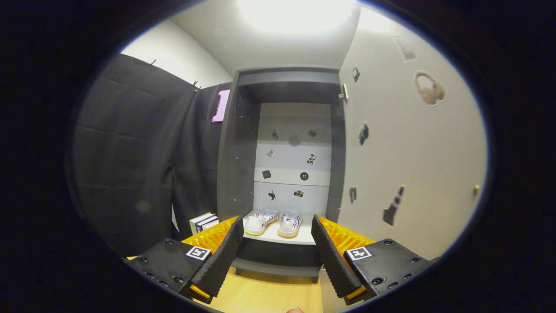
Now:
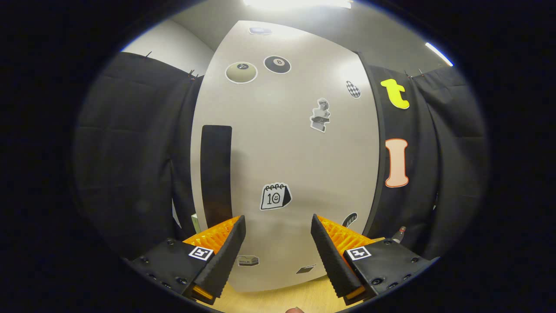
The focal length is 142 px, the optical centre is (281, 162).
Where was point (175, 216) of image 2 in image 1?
[174, 220]
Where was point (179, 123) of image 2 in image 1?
[182, 133]
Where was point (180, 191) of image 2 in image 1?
[180, 198]
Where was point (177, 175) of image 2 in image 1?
[179, 183]
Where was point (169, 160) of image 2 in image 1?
[171, 168]
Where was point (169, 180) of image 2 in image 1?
[170, 187]
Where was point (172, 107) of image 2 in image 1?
[176, 117]
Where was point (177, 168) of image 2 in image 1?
[179, 177]
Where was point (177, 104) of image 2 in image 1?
[181, 114]
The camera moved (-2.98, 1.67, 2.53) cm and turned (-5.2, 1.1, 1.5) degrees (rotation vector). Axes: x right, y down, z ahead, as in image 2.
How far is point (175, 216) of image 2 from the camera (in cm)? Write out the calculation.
In image 1: (174, 220)
Lens distortion: too large to triangulate
Depth by eye ≈ 78.9 cm
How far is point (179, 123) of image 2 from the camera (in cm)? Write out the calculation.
In image 1: (182, 133)
Lens distortion: too large to triangulate
Depth by eye ≈ 85.7 cm
